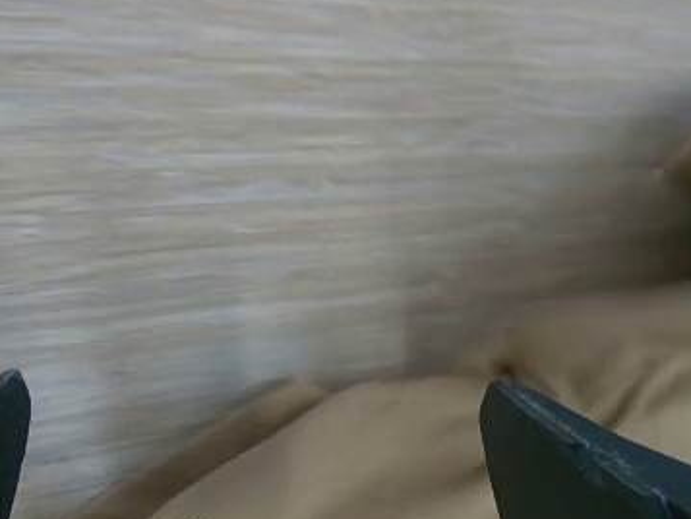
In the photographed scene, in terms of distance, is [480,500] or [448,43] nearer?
[480,500]

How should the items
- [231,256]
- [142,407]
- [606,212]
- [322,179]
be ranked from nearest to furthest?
1. [142,407]
2. [231,256]
3. [322,179]
4. [606,212]

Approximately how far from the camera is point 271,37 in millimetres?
281

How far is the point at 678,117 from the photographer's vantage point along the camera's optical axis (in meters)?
0.38

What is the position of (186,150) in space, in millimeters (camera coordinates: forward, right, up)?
(257, -54, 37)

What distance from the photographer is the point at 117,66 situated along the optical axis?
0.821 ft

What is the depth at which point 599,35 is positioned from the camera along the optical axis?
1.198 ft

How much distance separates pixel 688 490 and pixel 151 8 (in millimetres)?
230

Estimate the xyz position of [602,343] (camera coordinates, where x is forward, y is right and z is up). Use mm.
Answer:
(303, 99, -33)

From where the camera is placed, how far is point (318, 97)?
286mm

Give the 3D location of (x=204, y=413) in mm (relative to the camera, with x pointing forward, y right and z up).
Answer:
(243, -46, -50)

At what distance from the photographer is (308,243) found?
27.3 centimetres

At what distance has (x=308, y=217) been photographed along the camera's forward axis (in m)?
0.28

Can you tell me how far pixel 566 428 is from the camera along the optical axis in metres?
0.12

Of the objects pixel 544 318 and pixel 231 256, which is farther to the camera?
pixel 544 318

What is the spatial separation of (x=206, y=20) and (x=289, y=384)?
0.430 ft

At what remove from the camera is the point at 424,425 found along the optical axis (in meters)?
0.27

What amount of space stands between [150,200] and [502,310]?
0.15 m

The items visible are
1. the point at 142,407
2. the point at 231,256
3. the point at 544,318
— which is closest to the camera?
the point at 142,407

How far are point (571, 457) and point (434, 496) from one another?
16.6cm

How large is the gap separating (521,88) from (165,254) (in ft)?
0.58

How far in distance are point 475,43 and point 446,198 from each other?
2.80 inches
